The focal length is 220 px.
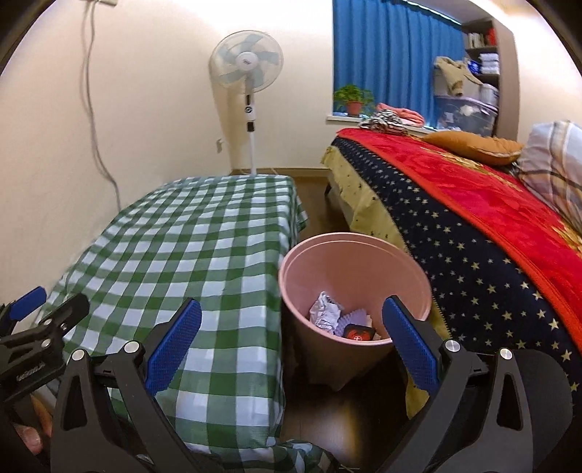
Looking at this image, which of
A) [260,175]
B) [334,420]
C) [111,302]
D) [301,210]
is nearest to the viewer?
[111,302]

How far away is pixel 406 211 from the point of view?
0.39 metres

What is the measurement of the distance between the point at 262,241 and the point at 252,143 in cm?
121.5

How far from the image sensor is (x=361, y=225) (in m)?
0.62

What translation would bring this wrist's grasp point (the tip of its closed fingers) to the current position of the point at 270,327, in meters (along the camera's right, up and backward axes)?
(-0.025, -0.068, -0.120)

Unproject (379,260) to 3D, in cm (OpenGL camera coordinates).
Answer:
(17.9, -4.3, -42.2)

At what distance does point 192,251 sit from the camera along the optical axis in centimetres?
38.0

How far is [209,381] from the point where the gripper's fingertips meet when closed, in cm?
14.7

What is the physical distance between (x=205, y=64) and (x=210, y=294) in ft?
4.26

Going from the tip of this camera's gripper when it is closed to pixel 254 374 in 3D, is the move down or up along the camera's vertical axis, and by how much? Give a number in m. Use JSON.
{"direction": "down", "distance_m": 0.100}

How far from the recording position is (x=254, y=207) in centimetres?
50.9

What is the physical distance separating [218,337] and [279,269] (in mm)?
146

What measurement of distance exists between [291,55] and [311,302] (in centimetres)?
162.5

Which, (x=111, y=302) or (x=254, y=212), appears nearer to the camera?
(x=111, y=302)

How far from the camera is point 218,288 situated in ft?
0.98

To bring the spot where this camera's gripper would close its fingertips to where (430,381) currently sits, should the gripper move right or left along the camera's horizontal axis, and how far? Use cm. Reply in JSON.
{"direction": "right", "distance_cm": 4.8}

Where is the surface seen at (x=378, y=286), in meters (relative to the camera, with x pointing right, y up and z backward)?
(0.183, -0.098, -0.434)

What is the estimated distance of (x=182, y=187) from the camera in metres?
0.67

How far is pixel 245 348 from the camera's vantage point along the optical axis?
22.0cm

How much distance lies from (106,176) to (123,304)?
0.39 meters

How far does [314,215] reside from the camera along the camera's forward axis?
4.100ft

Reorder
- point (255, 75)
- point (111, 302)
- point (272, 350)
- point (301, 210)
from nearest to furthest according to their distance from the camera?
point (272, 350) → point (111, 302) → point (301, 210) → point (255, 75)

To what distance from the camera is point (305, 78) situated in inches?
51.64

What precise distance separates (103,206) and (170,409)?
1.743 ft

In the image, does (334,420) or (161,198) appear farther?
(161,198)

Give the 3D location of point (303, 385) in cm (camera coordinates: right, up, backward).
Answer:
(3.0, -34.6, -44.8)

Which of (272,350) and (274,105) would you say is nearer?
(272,350)
